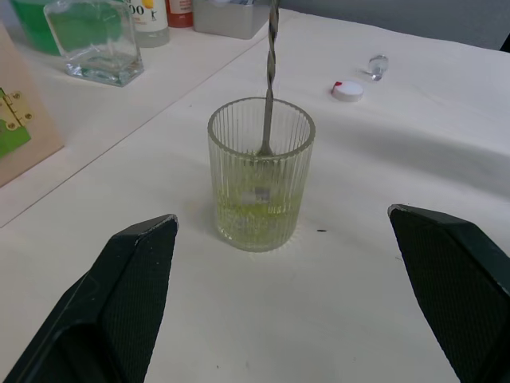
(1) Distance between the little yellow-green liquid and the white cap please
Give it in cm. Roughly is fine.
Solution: 26 cm.
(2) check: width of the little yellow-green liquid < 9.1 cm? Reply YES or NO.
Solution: YES.
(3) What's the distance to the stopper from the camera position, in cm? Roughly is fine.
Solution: 44 cm.
